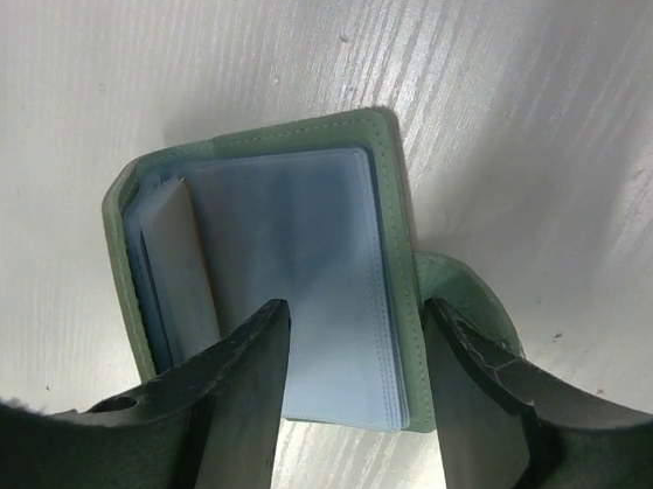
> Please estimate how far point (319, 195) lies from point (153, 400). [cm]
around 7.5 cm
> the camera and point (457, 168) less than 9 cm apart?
no
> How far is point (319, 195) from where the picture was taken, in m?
around 0.139 m
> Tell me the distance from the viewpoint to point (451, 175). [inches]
around 5.3 in
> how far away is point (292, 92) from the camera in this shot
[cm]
around 14.5 cm
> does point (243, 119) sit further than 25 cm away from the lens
no
